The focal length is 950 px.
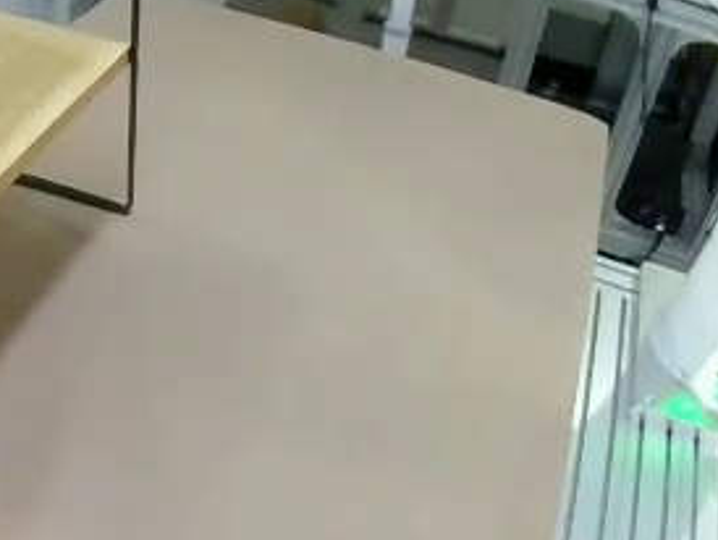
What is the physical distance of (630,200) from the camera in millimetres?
2259

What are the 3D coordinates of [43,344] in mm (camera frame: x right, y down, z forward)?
(-227, 53, 660)

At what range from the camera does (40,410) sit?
61.7 cm

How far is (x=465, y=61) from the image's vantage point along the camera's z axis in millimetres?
3228

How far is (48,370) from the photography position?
64.4 centimetres

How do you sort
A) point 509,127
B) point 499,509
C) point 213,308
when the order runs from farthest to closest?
point 509,127, point 213,308, point 499,509

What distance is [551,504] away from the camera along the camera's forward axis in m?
0.640

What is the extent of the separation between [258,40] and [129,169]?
34.2 centimetres

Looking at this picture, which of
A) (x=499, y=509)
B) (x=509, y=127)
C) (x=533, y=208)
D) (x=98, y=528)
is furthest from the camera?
(x=509, y=127)

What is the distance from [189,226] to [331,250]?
0.120 m

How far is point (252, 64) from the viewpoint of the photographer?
3.295 ft

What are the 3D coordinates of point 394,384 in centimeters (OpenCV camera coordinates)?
(2.7, 8.3, 69.5)

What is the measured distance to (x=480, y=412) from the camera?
69.1 cm

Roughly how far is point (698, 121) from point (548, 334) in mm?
1945

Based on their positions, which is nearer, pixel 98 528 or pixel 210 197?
pixel 98 528

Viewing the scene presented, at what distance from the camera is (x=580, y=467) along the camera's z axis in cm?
85.3

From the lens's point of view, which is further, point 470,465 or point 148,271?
point 148,271

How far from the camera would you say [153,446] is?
614mm

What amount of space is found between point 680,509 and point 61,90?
2.119 ft

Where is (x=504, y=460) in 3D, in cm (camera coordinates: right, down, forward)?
(10.5, 13.3, 66.2)

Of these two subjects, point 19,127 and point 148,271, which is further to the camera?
point 148,271

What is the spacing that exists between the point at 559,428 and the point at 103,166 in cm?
45.3

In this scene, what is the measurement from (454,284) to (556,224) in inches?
6.05
